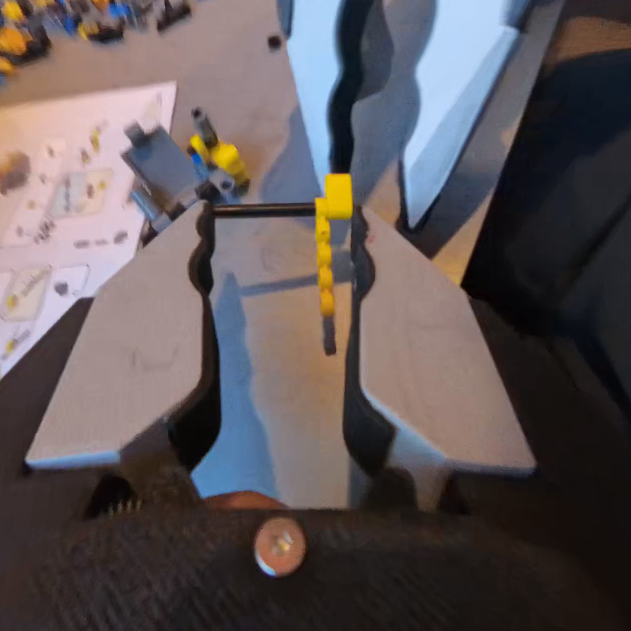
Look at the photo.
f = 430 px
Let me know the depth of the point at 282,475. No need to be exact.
6 inches
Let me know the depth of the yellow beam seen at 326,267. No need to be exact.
6 inches
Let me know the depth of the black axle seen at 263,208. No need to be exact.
6 inches
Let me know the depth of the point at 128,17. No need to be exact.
9 inches
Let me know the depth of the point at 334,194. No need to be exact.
5 inches
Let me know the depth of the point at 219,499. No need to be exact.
6 inches
